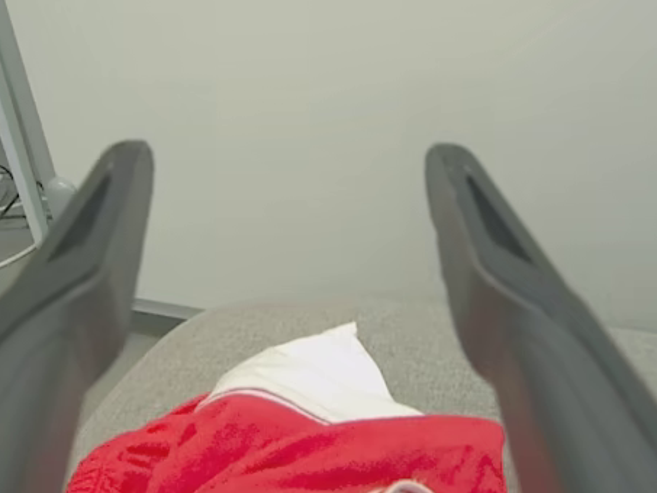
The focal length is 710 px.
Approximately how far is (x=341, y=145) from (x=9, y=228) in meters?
0.772

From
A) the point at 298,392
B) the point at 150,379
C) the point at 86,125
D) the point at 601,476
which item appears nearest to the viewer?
the point at 601,476

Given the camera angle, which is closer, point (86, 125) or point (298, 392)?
point (298, 392)

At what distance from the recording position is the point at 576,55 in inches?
21.28

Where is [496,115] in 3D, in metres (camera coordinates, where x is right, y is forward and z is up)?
(0.142, 0.592, 0.109)

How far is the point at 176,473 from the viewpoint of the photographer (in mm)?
275

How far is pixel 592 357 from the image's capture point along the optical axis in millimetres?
75

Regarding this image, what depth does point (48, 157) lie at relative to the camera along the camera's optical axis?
2.639 feet

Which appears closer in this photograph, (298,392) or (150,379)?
(298,392)

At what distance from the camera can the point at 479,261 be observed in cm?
8.4

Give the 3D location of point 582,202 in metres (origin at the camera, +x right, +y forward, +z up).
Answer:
(0.217, 0.616, 0.038)

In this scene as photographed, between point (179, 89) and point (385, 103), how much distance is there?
0.210m

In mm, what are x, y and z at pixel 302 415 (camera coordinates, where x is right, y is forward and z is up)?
(-10, 282, -63)

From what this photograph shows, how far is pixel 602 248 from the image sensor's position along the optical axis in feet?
2.086

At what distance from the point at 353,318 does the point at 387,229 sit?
29.8 centimetres

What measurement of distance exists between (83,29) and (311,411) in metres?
0.536

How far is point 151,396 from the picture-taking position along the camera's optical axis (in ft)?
1.221

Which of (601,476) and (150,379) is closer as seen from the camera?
(601,476)

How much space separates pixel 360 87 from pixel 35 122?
395 millimetres

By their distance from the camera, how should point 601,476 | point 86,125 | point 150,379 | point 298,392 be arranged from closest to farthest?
point 601,476 < point 298,392 < point 150,379 < point 86,125

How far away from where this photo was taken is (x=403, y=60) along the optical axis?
23.22 inches

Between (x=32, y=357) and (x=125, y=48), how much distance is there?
2.166ft

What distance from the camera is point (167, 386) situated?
1.239 ft
